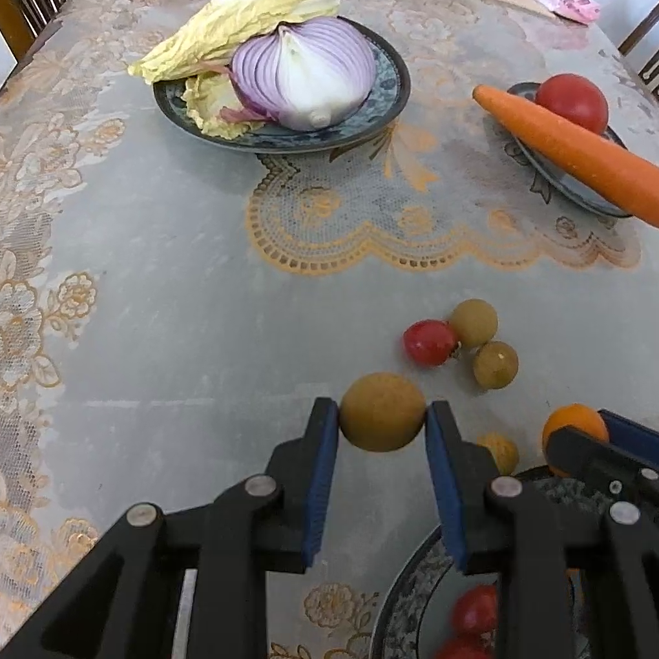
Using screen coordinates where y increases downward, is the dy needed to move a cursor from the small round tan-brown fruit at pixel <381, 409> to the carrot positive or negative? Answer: negative
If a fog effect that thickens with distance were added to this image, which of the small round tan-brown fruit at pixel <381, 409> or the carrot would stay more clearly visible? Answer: the small round tan-brown fruit
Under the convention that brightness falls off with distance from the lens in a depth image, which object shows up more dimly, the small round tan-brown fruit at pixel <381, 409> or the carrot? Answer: the carrot
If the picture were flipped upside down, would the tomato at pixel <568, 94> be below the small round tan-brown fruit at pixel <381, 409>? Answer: yes
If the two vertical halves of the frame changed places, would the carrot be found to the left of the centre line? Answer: yes
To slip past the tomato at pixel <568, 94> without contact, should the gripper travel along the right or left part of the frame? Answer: left
